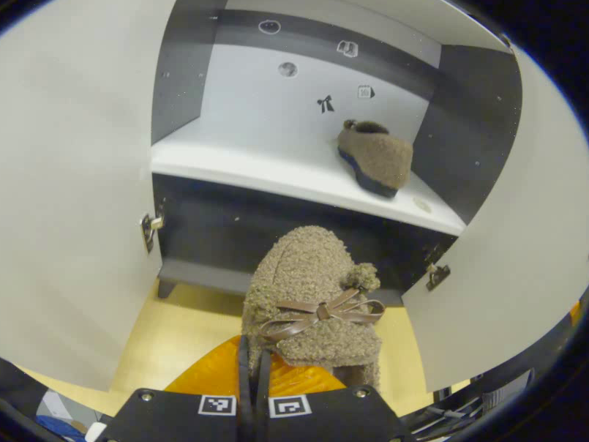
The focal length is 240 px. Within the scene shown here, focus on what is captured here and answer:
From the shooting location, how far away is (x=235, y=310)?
1.229 feet

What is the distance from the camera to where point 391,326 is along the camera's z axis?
432 mm

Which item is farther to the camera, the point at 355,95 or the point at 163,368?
the point at 355,95

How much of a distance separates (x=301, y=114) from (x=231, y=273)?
357 mm

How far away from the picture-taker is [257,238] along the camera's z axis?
0.374 metres

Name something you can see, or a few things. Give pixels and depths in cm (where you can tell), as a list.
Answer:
- open shoe cabinet (290,170)
- fuzzy brown shoe (312,294)
- matching brown shoe (377,156)
- pale wooden floor (173,331): 30.3 cm

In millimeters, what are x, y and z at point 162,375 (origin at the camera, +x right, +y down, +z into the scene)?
(-176, 263, 230)

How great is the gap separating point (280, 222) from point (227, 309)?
0.203m

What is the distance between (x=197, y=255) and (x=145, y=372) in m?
0.231

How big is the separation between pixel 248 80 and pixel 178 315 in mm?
500

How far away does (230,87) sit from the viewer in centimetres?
36.7

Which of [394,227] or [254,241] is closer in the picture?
[254,241]

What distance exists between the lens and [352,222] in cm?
49.5

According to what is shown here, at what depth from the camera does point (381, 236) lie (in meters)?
0.489

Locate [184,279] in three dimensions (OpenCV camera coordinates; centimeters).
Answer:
(-14.2, 8.9, 27.3)

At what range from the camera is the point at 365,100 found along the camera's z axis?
40.9 cm

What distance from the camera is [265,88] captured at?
378 mm
